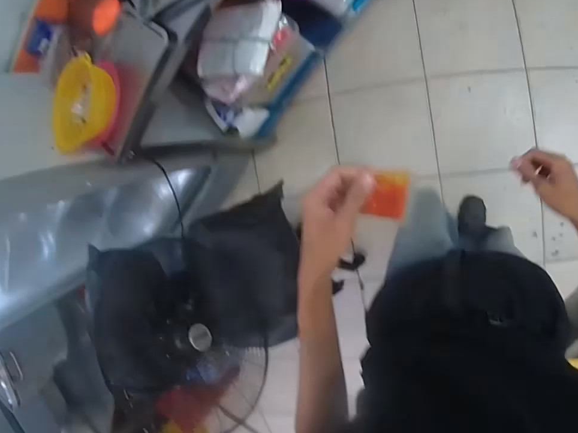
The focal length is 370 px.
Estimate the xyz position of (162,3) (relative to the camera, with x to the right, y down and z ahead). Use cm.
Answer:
(-35.3, -51.0, 76.2)

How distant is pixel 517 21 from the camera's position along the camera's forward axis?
3.666ft

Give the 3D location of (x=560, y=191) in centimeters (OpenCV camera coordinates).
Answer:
(33.3, -4.0, 36.9)

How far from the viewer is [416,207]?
86.2 cm

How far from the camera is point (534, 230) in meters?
1.219

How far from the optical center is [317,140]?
155.0 centimetres

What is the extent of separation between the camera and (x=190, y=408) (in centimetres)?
193.6

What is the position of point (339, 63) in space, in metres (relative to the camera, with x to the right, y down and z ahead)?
(0.176, -0.641, 1.447)

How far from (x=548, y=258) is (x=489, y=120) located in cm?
62.9

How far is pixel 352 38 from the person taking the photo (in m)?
1.412

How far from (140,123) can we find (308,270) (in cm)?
68.7

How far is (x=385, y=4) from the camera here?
1.360m

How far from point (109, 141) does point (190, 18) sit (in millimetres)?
357

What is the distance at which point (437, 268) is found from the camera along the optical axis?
45.7 cm

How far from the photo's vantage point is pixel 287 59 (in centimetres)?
118.1
